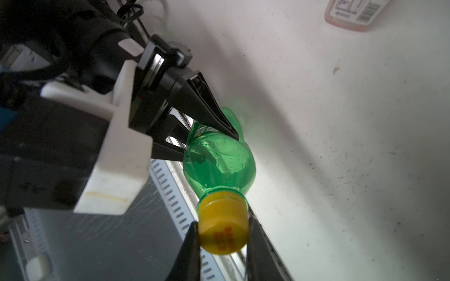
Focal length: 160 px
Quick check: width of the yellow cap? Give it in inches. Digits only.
1.0

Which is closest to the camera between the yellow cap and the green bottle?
yellow cap

